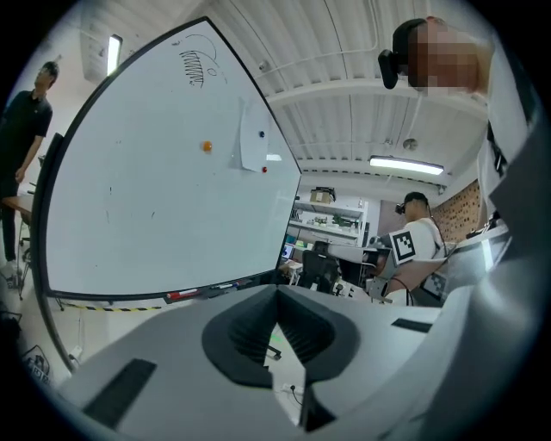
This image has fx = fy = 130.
1. Which one's further back, the spot at pixel x=376, y=156 or the spot at pixel x=360, y=242? Answer in a sentence.
That's the spot at pixel x=360, y=242.
2. From where the camera stands, is the spot at pixel x=209, y=282 or the spot at pixel x=231, y=122 closer? Tell me briefly.
The spot at pixel x=231, y=122, by the look of it.
3. Please report the distance between the lens and the spot at pixel x=281, y=103. (Unit: centimetres) Answer in a sentence.
I'd estimate 136.9 cm.
4. depth of the spot at pixel x=237, y=158
(Unit: centimetres) Answer in a sentence.
I'd estimate 47.5 cm.
5. Say the depth of the spot at pixel x=236, y=102. (Unit: centimetres) Tell me briefly.
38.5 cm.
6. Give an estimate of the distance between the spot at pixel x=376, y=156 and the spot at pixel x=231, y=122. (Unit: centimetres) Answer in a sentence.
They're about 201.9 cm apart.
7. Kindly provide the distance between the spot at pixel x=209, y=282 and the spot at pixel x=237, y=158. (Unit: centimetres) Tell me briefly.
Roughly 51.6 cm in a straight line.
8. Give the 3D distance separating the spot at pixel x=236, y=102 and the spot at pixel x=360, y=242. (Unit: centimetres) Tell me briefly.
Just about 224.4 cm.
